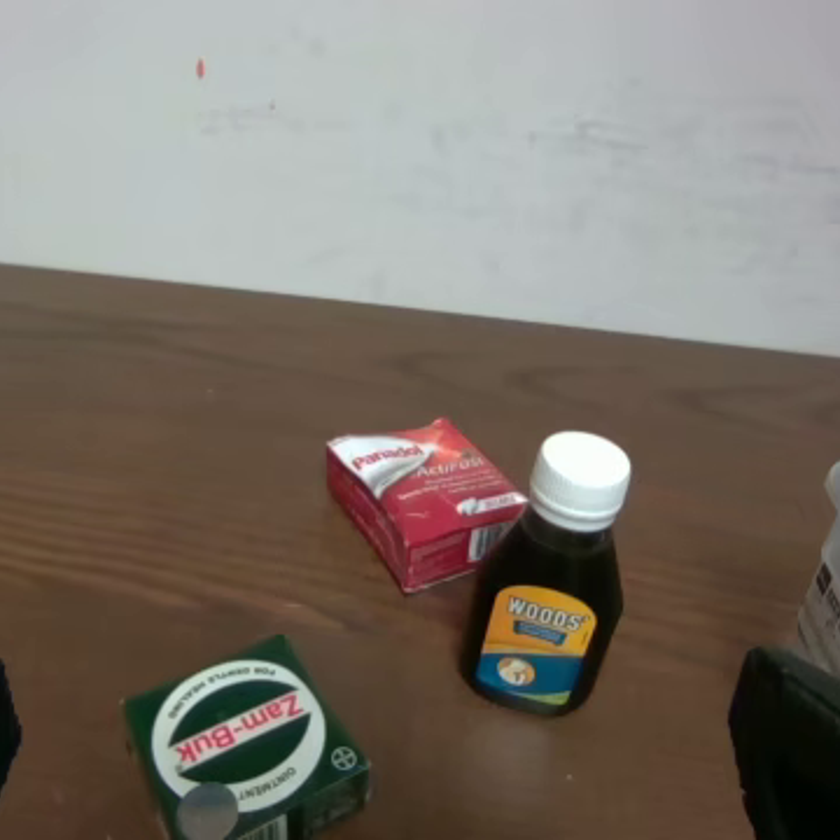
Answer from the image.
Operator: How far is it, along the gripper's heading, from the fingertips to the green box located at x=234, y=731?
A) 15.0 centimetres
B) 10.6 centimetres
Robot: B
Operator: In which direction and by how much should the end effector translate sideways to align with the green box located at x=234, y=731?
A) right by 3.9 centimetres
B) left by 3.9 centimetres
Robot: B
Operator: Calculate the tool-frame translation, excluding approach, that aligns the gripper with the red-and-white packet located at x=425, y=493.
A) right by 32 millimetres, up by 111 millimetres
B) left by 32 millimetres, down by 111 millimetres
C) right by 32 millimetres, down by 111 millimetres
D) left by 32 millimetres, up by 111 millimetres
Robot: C
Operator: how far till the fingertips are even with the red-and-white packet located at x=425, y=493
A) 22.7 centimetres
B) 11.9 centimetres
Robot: A
